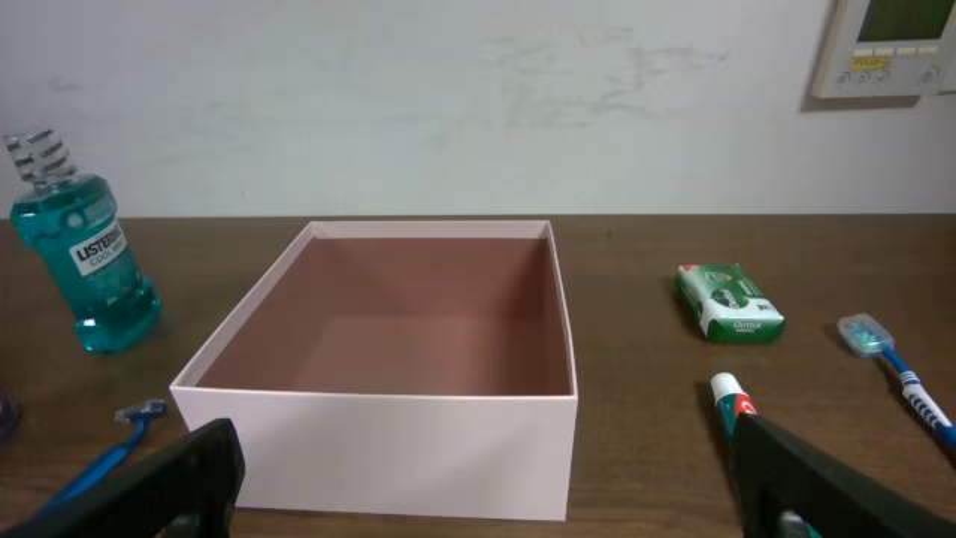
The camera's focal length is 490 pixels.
> With 60 cm more along my pointing direction, would I still be short of the teal mouthwash bottle? Yes or no?
No
> Is the gripper going to be short of the toothbrush @ <864, 335> even after moving 20 cm in the direction it points? Yes or no?
Yes
> Which way should the end effector shift to line up with the teal mouthwash bottle, left or right? Tell me briefly.
Going by the photo, left.
> is the toothbrush @ <864, 335> on the gripper's right side
Yes or no?
Yes
